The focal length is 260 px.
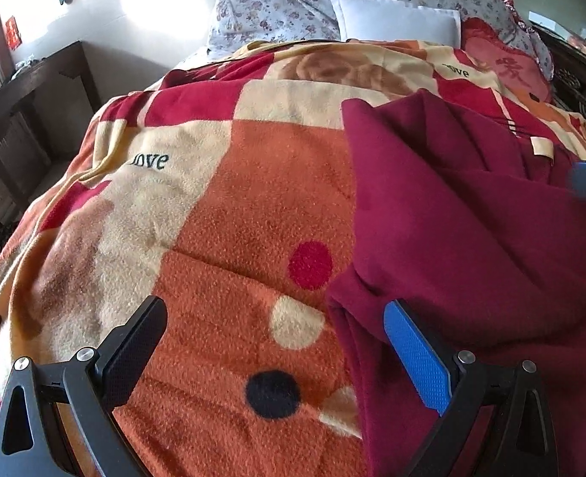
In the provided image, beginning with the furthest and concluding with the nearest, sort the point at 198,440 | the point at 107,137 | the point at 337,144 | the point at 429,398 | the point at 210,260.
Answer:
the point at 107,137
the point at 337,144
the point at 210,260
the point at 198,440
the point at 429,398

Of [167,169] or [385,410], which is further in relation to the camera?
[167,169]

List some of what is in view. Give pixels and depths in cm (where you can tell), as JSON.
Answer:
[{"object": "red cushion", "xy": [504, 65]}, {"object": "dark maroon garment", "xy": [483, 249]}, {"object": "tan neck label", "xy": [541, 147]}, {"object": "patterned blanket", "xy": [215, 228], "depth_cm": 17.0}, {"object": "white pillow", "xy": [398, 21], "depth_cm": 47.9}, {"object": "dark wooden table", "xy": [23, 92]}]

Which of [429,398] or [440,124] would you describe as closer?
[429,398]

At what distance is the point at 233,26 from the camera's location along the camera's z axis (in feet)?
2.018

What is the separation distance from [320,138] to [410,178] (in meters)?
0.094

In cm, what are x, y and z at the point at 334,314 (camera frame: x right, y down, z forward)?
(2.2, 4.1, 13.5)

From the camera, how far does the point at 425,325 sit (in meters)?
0.086

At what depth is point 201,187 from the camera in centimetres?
19.1

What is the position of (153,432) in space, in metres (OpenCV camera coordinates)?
(-0.072, 0.105, 0.097)

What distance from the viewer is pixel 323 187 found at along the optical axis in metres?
0.189

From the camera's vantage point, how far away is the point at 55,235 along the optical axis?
165mm

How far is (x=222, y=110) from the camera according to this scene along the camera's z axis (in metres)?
0.221

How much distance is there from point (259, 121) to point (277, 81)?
0.059 m

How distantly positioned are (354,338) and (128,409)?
0.131 metres

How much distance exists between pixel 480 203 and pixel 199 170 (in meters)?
0.214

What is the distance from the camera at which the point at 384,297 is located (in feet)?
0.419

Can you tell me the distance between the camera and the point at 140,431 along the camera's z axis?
0.095 m
